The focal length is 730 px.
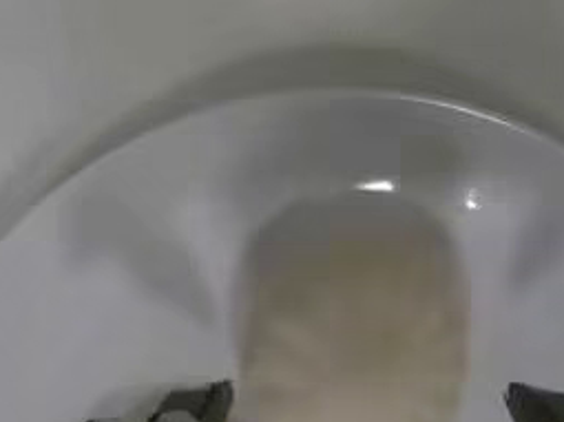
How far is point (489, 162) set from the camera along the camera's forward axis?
24.2 cm

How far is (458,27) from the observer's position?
10.55 inches

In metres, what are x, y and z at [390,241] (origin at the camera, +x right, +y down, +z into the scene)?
(0.038, 0.011, 0.250)

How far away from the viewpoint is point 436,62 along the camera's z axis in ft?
0.874

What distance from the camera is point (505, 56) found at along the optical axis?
0.269 meters

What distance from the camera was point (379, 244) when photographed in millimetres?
250

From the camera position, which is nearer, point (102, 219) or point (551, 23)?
point (102, 219)

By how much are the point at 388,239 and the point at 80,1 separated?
136 millimetres

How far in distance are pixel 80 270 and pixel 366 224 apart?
96 millimetres

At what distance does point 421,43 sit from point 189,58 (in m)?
0.085

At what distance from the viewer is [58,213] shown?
0.778 ft

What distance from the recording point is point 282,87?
262 millimetres

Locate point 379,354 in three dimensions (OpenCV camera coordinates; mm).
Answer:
(35, 51, 253)

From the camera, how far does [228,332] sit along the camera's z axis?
0.249 metres

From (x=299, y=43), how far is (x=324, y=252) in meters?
0.077

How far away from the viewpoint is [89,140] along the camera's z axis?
10.12 inches

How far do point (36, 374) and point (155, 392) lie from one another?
3.9cm

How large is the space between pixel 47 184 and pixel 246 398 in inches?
3.96

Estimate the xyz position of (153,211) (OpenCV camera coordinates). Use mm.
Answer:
(-42, 0, 242)
